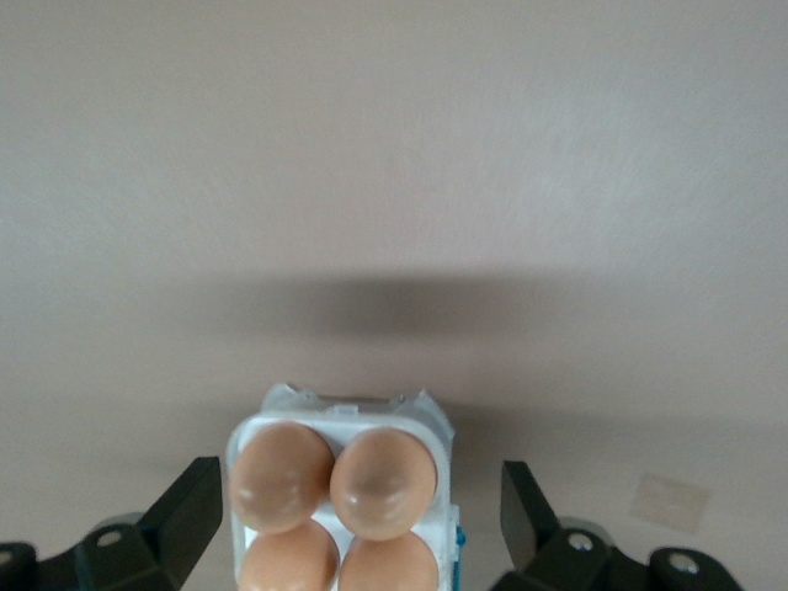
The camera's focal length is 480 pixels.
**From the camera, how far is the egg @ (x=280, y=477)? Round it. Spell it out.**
seven inches

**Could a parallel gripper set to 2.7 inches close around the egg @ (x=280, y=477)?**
yes

